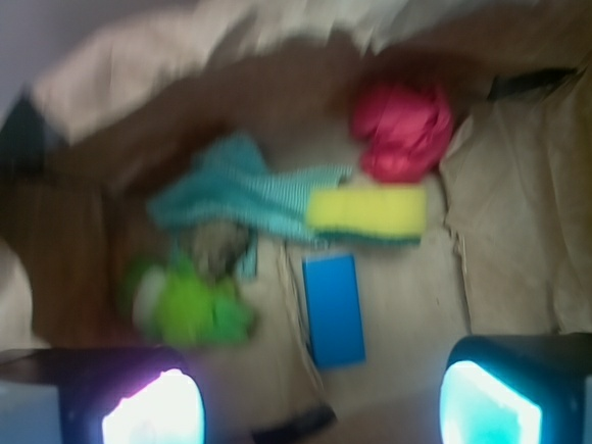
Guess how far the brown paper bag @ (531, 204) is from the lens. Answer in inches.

Somewhere near 8.0 inches.

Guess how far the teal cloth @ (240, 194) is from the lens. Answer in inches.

Somewhere near 6.8 inches.

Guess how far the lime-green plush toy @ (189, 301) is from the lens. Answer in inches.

Somewhere near 6.9 inches.

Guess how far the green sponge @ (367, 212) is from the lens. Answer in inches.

Somewhere near 6.4 inches.

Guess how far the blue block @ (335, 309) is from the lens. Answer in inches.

Somewhere near 7.5 inches.

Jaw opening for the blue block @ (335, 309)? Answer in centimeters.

About 2.9 centimeters.

